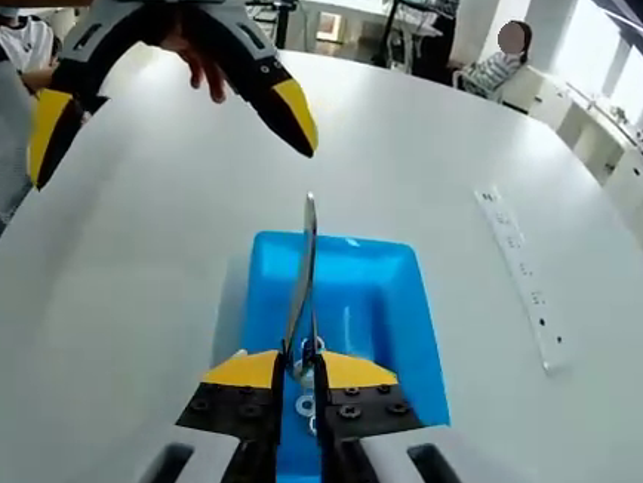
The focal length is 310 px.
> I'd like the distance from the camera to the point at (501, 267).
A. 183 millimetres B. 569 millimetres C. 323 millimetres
C
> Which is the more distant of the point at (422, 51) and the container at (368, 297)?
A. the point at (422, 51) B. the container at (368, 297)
A
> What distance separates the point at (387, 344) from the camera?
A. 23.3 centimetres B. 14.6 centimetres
A
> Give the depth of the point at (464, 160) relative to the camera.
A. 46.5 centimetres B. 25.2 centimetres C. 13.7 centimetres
A
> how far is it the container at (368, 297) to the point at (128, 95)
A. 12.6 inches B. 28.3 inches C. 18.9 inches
C
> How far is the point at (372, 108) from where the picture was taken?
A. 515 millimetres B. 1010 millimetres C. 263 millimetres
A
